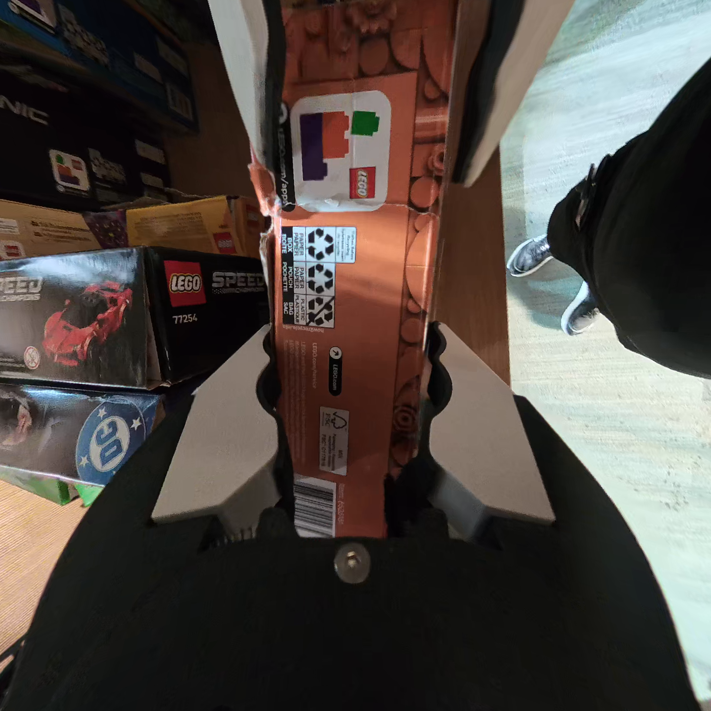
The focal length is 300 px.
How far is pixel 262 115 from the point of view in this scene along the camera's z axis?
7.8 centimetres

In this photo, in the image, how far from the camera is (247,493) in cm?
6.5

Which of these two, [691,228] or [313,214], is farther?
[691,228]

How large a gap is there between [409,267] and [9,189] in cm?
36.9

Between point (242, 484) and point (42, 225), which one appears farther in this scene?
point (42, 225)

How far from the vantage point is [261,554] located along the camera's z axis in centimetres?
5.0

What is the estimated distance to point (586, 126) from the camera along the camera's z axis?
3.730ft

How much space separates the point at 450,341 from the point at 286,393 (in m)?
0.066

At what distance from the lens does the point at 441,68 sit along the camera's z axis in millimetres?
76

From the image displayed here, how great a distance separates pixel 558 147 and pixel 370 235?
5.110 feet

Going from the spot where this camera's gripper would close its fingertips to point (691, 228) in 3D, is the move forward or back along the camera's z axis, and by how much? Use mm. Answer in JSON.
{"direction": "forward", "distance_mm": 115}

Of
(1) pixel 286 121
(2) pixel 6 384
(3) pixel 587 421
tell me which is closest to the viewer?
(1) pixel 286 121

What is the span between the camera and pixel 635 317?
349mm

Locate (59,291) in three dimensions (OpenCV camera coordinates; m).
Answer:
(-0.133, -0.029, 0.134)

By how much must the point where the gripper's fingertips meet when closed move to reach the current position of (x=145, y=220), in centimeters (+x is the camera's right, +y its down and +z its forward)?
(-16.0, -8.8, 7.5)

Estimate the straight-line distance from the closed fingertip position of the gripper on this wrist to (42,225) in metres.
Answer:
0.310

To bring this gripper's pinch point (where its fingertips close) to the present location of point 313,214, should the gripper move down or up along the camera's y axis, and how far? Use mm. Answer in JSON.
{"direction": "up", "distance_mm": 29}

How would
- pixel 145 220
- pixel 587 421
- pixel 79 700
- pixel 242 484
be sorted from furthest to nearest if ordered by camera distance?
pixel 587 421 > pixel 145 220 > pixel 242 484 > pixel 79 700

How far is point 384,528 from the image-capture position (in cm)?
11.6

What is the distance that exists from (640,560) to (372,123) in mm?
113

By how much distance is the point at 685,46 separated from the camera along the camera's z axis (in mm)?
1009

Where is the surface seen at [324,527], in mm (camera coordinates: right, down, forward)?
(-13, 72, 125)

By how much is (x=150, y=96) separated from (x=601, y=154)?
1511 millimetres

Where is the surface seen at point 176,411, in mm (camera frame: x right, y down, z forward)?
(-50, 16, 83)

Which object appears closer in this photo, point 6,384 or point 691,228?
point 6,384

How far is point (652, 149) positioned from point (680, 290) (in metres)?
0.164

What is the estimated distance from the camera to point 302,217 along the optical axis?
96mm
